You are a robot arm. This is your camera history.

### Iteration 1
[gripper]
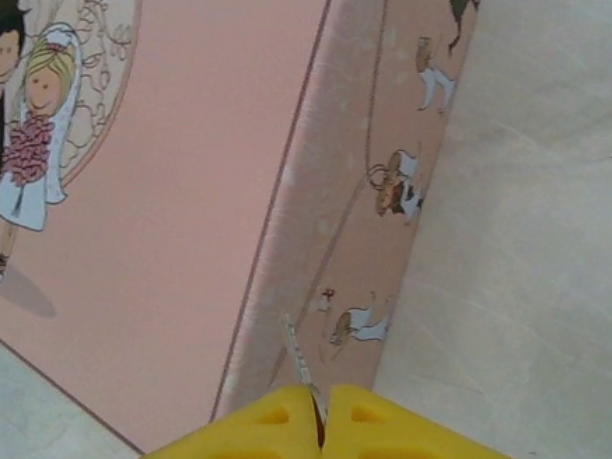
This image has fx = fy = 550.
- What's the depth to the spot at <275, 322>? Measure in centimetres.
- roughly 13.7 cm
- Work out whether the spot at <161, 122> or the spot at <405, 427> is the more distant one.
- the spot at <161, 122>

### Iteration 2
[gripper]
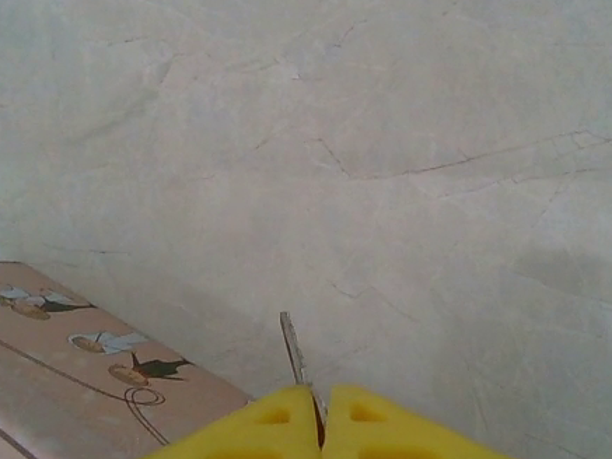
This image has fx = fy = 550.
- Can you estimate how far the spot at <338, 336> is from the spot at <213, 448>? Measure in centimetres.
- roughly 11.4 cm

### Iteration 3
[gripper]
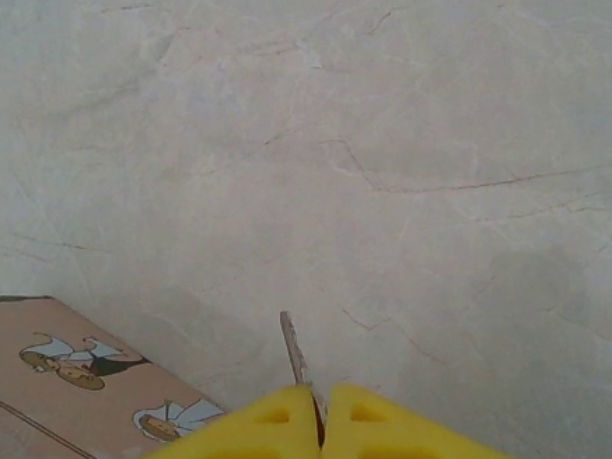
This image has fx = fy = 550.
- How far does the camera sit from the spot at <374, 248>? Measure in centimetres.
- roughly 16.0 cm
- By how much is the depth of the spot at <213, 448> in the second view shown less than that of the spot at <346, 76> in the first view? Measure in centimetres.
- 6.1 cm
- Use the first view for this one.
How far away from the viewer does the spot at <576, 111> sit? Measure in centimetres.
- roughly 17.3 cm
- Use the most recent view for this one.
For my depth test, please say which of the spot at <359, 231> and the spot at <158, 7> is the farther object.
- the spot at <158, 7>
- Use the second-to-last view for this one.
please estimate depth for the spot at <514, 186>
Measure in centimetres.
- roughly 16.7 cm
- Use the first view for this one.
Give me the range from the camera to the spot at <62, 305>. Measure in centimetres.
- roughly 16.7 cm
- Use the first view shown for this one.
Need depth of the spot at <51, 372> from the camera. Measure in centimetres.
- roughly 16.8 cm
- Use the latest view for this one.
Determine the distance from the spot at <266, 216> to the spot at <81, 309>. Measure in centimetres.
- roughly 7.7 cm
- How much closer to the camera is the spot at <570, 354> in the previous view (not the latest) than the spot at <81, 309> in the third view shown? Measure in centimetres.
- 3.7 cm
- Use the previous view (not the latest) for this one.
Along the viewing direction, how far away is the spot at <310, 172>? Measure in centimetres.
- roughly 19.4 cm
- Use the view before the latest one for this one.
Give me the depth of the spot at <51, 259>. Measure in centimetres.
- roughly 23.7 cm
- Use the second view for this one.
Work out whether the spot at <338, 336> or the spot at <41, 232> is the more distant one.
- the spot at <41, 232>
